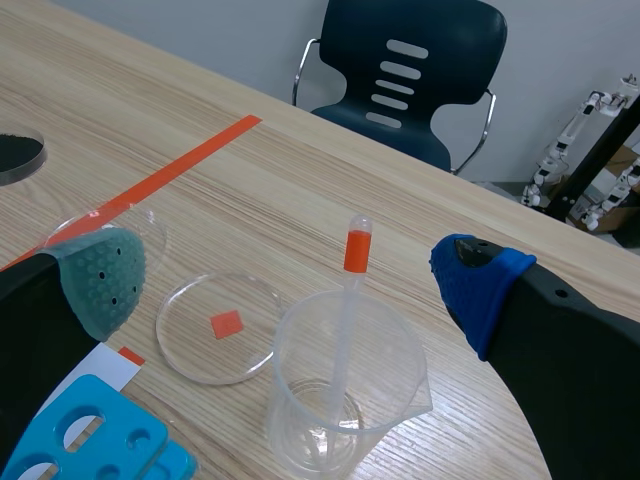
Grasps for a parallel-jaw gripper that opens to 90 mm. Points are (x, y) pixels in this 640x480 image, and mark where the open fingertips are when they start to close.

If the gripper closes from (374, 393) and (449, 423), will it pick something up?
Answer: Yes

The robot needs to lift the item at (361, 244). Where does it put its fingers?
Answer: [[331, 282], [375, 273]]

